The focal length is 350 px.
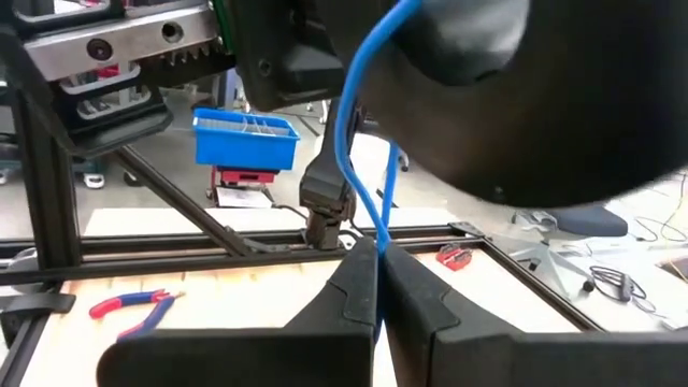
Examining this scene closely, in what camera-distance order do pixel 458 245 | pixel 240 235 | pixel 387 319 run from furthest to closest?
pixel 458 245 > pixel 240 235 > pixel 387 319

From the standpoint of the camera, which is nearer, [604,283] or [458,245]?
[458,245]

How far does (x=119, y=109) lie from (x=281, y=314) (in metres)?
0.396

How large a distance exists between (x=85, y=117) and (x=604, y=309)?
2570 millimetres

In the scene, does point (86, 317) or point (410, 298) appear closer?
point (410, 298)

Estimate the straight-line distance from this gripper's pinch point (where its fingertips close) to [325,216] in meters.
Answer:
0.461

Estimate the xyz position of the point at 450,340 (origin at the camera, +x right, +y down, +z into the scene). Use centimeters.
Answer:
(1.6, 2.3, 5.4)

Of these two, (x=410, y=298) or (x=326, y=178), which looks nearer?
(x=410, y=298)

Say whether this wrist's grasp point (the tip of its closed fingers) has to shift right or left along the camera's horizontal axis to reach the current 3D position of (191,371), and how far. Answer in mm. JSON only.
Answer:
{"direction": "left", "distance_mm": 26}

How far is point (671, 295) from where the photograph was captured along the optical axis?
2.335 m

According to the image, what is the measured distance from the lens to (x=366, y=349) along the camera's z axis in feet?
0.114

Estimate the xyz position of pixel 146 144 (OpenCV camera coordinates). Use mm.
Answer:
(-1516, -388, 2633)

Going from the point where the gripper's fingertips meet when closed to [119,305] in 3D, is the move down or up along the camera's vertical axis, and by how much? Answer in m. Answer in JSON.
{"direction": "down", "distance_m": 0.113}

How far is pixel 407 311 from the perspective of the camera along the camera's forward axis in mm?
73

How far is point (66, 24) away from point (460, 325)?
0.120 meters

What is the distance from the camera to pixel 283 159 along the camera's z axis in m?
1.917

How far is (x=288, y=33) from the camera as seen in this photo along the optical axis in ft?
0.367

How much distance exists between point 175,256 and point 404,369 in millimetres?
489

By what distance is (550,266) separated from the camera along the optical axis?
2.116 metres

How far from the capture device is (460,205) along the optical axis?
2.987 metres

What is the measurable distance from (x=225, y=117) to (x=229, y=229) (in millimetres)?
1641

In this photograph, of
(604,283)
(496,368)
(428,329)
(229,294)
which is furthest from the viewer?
(604,283)

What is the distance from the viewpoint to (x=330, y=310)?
6.3cm

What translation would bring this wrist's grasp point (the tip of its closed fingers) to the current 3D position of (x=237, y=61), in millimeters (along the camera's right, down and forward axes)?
(-47, -63, 7)

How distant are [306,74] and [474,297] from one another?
1.838 feet

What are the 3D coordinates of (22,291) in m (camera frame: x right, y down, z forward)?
(-0.383, 0.114, 0.408)

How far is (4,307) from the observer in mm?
378
